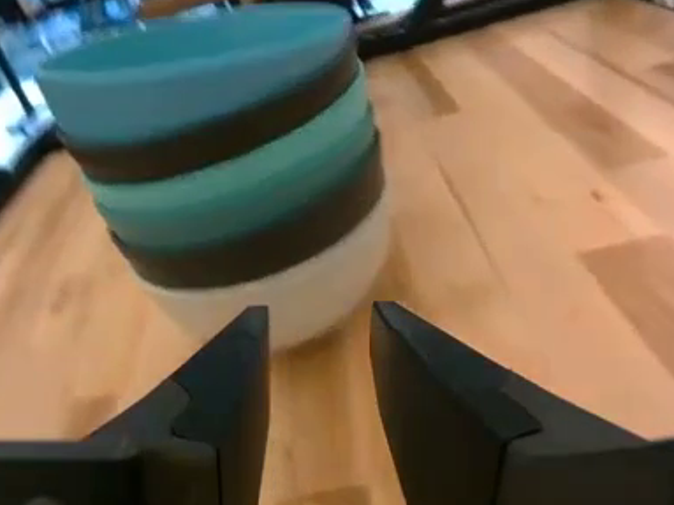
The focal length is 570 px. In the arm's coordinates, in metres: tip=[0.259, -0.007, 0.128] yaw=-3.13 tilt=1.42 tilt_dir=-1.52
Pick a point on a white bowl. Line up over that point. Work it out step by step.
White bowl: pixel (315, 291)
Spot straight below the gripper: below the picture
Error right in the picture ≈ -0.009 m
Error up in the picture ≈ 0.135 m
Picture right, in the arm's axes = (cos(yaw), sin(yaw)) = (cos(-3.13), sin(-3.13)) = (-1.000, -0.012)
Picture up, in the arm's axes = (-sin(yaw), cos(yaw)) = (0.012, -1.000)
Move = error right × picture right + error up × picture up = -0.009 × (-1.000, -0.012) + 0.135 × (0.012, -1.000) = (0.011, -0.135) m
New position = tip + move = (0.259, -0.007) + (0.011, -0.135) = (0.270, -0.142) m
Length of the move = √(0.011² + (-0.135)²) = 0.135 m
Lined up before moving (within 0.02 m)? 0.135 ≥ 0.02, so no
